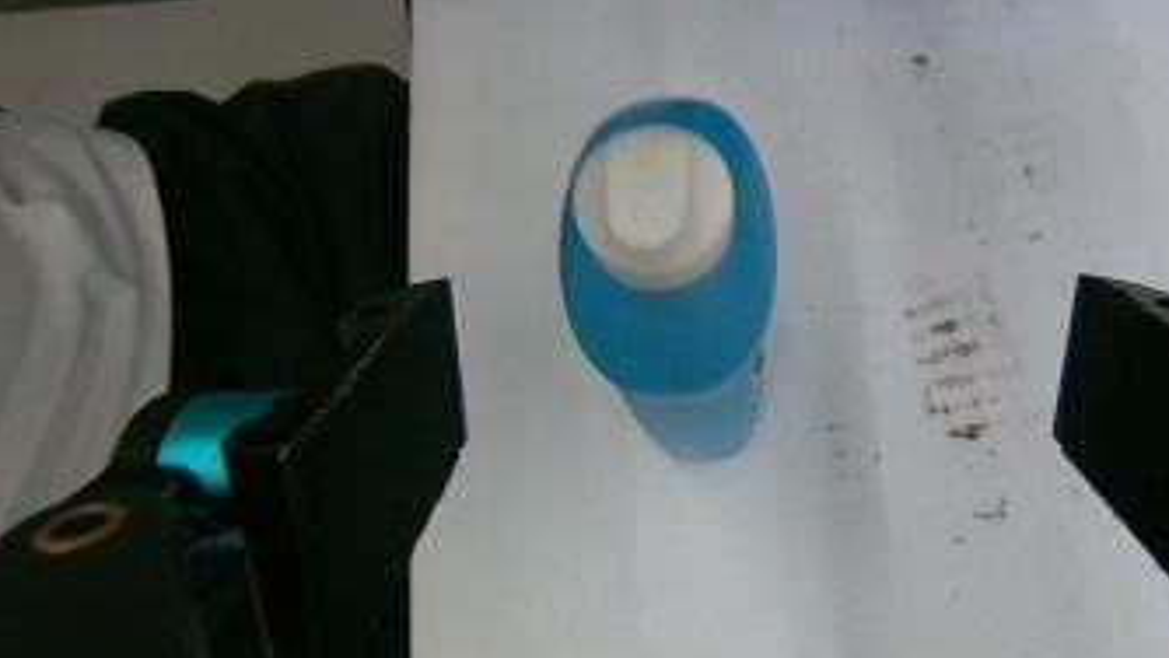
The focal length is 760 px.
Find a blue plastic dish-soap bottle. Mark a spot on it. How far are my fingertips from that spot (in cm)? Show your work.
Where the fingertips would meet: at (738, 316), depth ≈ 11.2 cm
Blue plastic dish-soap bottle: at (666, 218), depth ≈ 14.8 cm
Ahead = object depth - fingertip depth = 14.8 - 11.2 = 3.6 cm
Right of the fingertips ≈ -1.1 cm
Down from the fingertips ≈ -1.7 cm
Total distance = sqrt(ahead^2 + right^2 + down^2) = sqrt(3.6^2 + (-1.1)^2 + (-1.7)^2) = 4.1 cm
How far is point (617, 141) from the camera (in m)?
0.156
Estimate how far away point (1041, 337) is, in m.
0.327
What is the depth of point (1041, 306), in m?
0.331
